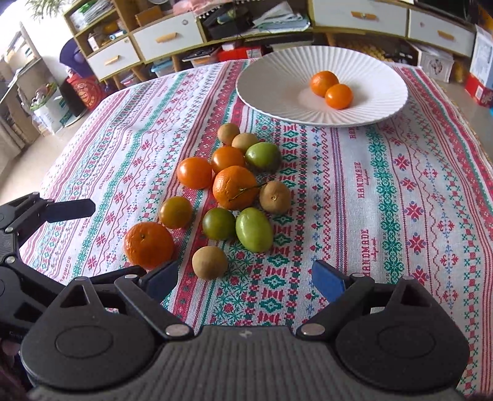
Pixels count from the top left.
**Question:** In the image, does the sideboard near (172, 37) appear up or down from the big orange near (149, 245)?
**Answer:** up

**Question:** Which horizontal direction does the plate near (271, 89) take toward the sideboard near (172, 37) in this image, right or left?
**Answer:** left

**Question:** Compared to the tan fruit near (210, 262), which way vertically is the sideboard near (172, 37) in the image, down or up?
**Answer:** up

